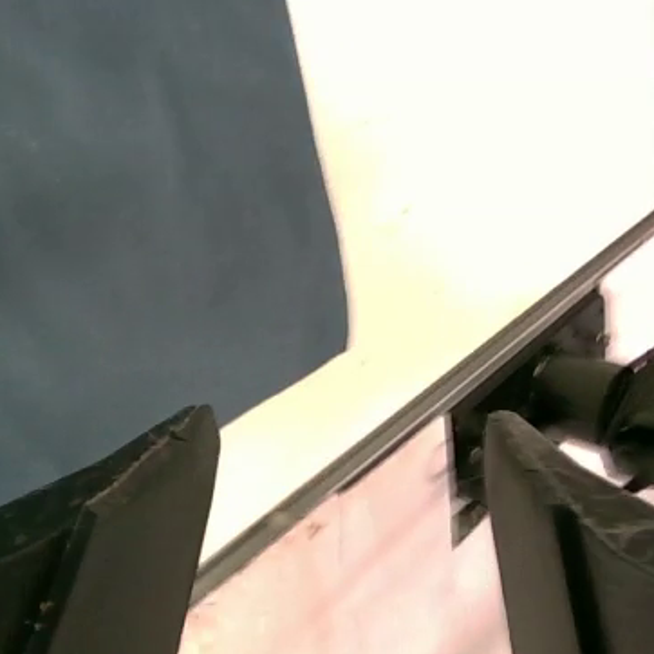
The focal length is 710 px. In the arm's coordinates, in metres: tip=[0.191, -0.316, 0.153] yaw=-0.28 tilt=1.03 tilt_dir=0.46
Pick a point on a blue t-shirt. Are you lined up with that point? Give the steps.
Blue t-shirt: pixel (44, 176)
Where the gripper would land if it went straight down: (66, 333)
Gap right in the image ≈ -0.001 m
Gap up in the image ≈ 0.048 m
Image right, in the arm's axes = (cos(yaw), sin(yaw)) = (cos(-0.28), sin(-0.28)) = (0.961, -0.276)
Image up, in the arm's axes = (-sin(yaw), cos(yaw)) = (0.276, 0.961)
Move = gap right × image right + gap up × image up = -0.001 × (0.961, -0.276) + 0.048 × (0.276, 0.961) = (0.012, 0.046) m
Goal = tip + move = (0.191, -0.316) + (0.012, 0.046) = (0.203, -0.270) m
Distance to move = √(0.012² + 0.046²) = 0.048 m
Lined up (within 0.02 m)? 0.048 ≥ 0.02, so no
